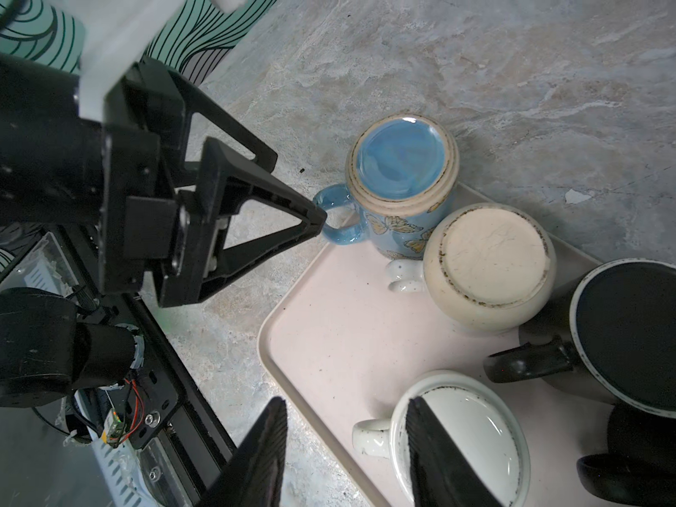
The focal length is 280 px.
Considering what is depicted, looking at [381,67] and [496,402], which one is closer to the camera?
[496,402]

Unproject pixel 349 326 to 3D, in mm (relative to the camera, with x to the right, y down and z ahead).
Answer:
(13, 70, 295)

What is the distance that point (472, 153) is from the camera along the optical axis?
0.317 m

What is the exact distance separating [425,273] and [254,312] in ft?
0.680

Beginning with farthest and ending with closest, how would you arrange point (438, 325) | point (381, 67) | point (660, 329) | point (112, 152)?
1. point (381, 67)
2. point (438, 325)
3. point (660, 329)
4. point (112, 152)

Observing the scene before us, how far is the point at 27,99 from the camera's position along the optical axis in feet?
0.309

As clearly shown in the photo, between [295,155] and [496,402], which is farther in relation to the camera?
[295,155]

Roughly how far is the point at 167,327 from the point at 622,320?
42.6 centimetres

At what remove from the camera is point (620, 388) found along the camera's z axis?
0.149 metres

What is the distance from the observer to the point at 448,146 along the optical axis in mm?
197

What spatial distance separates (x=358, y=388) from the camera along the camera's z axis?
10.83 inches

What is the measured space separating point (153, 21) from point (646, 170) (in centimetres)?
39.1

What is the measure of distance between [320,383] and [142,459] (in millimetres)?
211

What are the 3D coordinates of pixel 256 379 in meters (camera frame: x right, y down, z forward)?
(-0.086, 0.126, 0.309)

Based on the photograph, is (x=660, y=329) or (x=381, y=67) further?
(x=381, y=67)

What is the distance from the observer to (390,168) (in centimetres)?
20.9

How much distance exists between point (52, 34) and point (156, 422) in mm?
489

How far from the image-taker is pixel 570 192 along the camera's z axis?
276mm

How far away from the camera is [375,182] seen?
0.207 m

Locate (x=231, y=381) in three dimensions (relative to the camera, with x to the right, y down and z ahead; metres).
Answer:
(-0.115, 0.131, 0.316)

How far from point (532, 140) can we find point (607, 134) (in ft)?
0.222

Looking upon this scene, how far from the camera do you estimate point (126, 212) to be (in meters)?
0.099

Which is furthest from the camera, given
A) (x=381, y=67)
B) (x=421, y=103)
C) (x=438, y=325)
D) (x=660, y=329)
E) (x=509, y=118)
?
(x=381, y=67)
